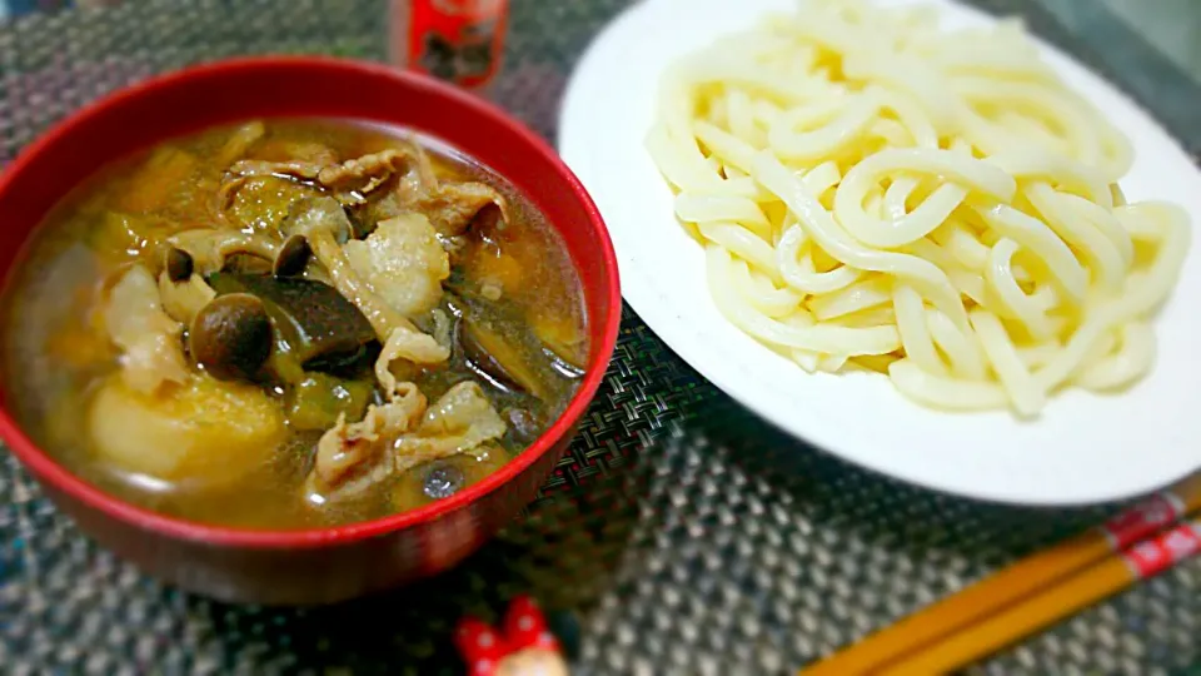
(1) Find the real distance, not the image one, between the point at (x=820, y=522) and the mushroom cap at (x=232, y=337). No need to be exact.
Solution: 15 centimetres.
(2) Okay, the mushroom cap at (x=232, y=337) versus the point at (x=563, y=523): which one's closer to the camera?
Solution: The mushroom cap at (x=232, y=337).
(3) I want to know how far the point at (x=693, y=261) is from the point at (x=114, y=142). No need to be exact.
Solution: 15 centimetres.
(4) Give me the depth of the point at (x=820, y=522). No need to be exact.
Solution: 35 centimetres.
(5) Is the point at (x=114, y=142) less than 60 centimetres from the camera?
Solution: Yes.
